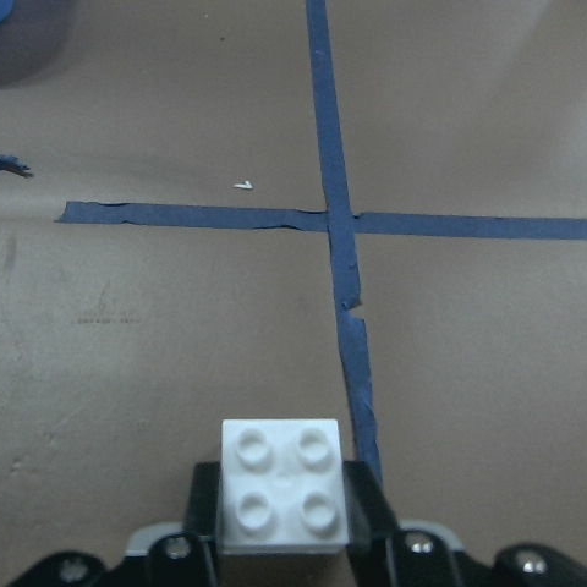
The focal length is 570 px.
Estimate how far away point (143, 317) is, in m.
0.19
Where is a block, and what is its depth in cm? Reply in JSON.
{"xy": [281, 479], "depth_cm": 14.6}
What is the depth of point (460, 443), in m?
0.18
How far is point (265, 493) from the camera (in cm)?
14.5
